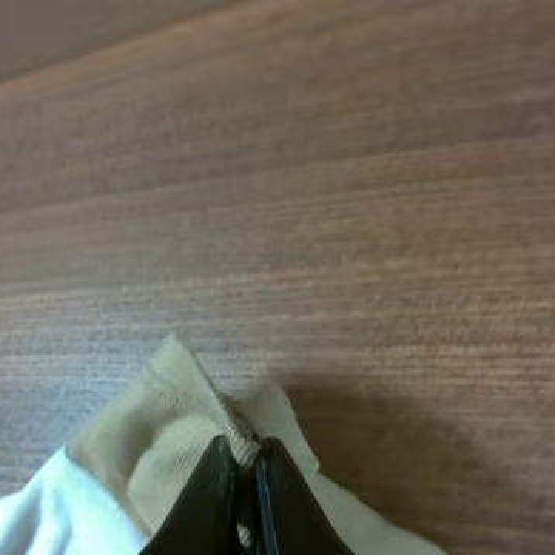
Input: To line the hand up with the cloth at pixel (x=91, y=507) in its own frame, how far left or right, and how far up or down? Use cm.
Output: Left: 4.8 centimetres, down: 5.2 centimetres
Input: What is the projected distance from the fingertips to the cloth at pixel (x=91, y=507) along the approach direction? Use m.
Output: 0.033 metres
